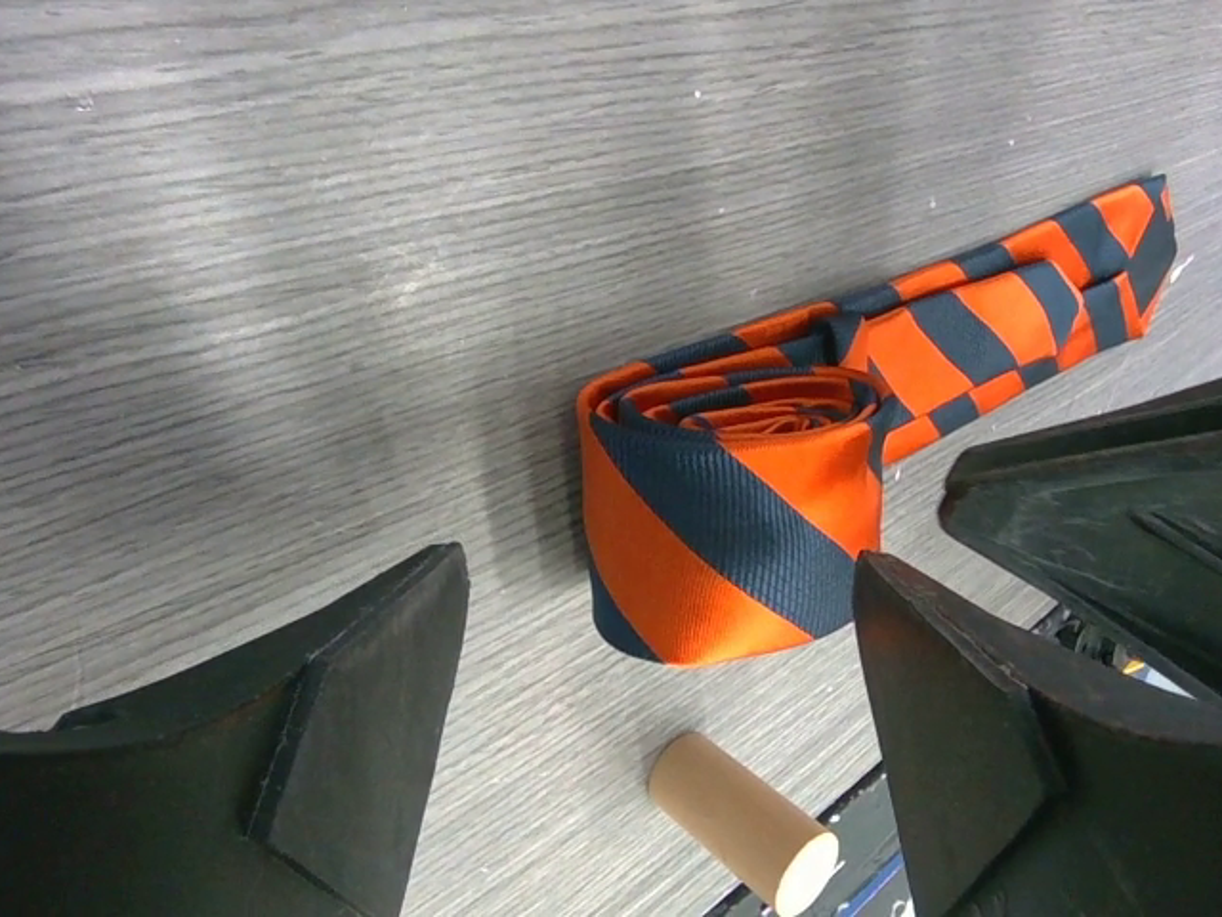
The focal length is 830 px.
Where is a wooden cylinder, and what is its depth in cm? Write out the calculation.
Pixel: (762, 835)
Edge pixels: (713, 853), (770, 789)
Span in the image = sqrt((770 - 713)^2 + (853 - 789)^2) = 86 px
Real span: about 2.2 cm
Distance from the camera = focal length * real span / span in the image = 830 * 2.2 / 86 = 21.2 cm
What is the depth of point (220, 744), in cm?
6.9
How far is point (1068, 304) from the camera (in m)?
0.299
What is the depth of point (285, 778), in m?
0.081
